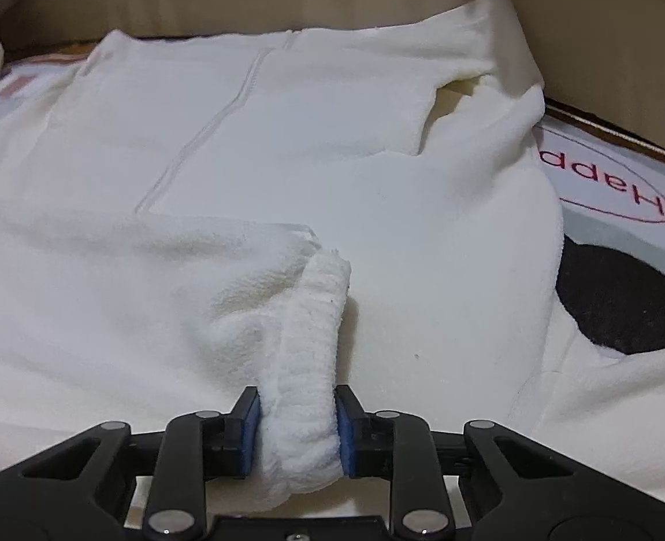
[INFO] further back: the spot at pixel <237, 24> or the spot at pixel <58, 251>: spot at pixel <237, 24>
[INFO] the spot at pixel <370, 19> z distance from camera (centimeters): 39.9
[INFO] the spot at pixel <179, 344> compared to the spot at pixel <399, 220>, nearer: spot at pixel <179, 344>
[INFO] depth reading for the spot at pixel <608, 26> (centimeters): 28.2
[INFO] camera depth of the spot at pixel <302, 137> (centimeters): 30.9
